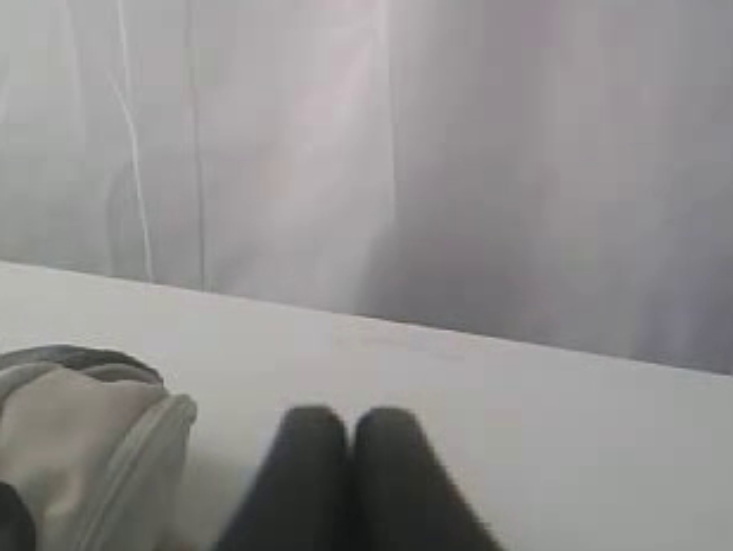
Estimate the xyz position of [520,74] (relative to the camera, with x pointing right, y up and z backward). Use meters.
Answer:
(0.104, 0.135, -0.784)

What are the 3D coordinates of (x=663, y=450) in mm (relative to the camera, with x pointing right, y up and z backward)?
(169, -99, -686)

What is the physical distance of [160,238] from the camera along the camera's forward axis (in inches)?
37.05

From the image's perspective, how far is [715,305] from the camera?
81.8 centimetres

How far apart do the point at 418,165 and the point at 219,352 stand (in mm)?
197

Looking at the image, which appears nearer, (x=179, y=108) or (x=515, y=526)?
(x=515, y=526)

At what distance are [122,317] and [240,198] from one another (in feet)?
0.458

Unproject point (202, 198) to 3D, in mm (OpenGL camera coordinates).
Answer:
(-129, 61, -911)

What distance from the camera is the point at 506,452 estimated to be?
0.683m

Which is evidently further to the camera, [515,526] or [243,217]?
[243,217]

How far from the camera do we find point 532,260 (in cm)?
84.6

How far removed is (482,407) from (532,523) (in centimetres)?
10.9

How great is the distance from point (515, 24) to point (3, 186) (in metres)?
0.457

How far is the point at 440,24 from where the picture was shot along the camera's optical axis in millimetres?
784

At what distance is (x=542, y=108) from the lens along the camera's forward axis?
790mm

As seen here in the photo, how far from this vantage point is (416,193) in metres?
0.850

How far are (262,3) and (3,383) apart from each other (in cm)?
46.2

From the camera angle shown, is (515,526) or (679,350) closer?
(515,526)

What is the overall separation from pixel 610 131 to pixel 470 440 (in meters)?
0.235

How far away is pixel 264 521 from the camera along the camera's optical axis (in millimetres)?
95

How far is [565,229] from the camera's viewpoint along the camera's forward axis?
827 millimetres
